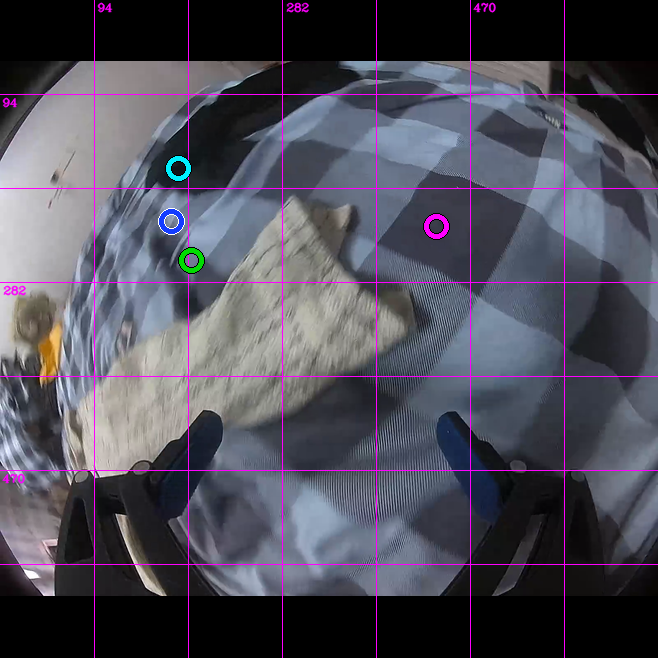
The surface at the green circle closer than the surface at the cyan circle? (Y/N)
Y.
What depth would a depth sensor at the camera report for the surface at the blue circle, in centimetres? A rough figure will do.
21
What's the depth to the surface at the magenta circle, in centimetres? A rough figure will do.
12
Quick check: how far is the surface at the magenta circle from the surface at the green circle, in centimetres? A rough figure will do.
19
